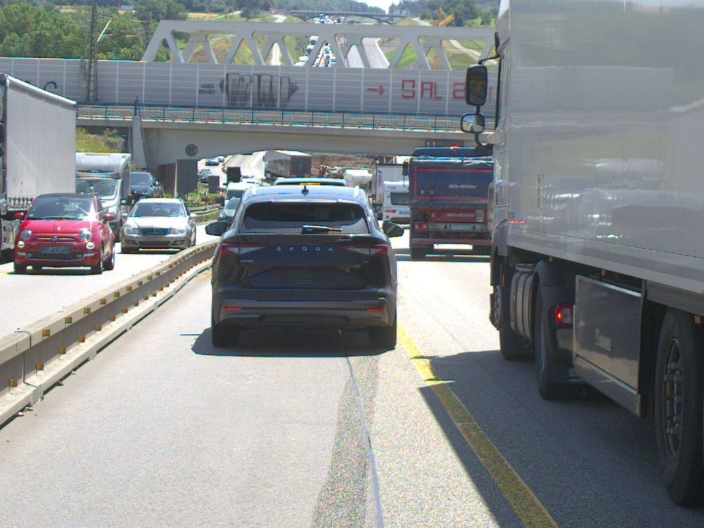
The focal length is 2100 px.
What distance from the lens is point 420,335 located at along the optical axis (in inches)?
897

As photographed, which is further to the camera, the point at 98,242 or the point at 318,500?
the point at 98,242

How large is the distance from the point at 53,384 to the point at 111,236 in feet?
79.0

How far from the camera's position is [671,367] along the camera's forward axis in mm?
10625

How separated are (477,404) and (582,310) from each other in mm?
1188

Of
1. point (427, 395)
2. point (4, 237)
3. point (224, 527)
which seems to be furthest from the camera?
point (4, 237)

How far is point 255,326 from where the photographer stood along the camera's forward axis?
771 inches

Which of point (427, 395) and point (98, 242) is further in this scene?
point (98, 242)

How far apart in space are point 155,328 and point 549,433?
32.8 feet

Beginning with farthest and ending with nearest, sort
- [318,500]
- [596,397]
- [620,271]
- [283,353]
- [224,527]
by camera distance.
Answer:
1. [283,353]
2. [596,397]
3. [620,271]
4. [318,500]
5. [224,527]

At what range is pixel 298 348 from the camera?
2066 centimetres

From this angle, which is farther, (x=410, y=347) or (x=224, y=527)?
(x=410, y=347)

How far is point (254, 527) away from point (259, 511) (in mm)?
692

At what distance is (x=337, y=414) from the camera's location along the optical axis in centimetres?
1468

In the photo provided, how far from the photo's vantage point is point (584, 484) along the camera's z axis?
1128 cm

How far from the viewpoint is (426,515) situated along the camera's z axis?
10099 mm

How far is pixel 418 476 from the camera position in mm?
11471

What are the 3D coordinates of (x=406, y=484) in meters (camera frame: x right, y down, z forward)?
(0.29, 1.16, 11.17)

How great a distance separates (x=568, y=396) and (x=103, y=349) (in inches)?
201

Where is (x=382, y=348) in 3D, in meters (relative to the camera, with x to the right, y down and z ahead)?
(0.30, 0.83, 20.84)

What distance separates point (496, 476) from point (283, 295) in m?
8.01

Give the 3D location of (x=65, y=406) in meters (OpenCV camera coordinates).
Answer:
(-2.04, 1.01, 14.95)

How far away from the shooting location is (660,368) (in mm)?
11112
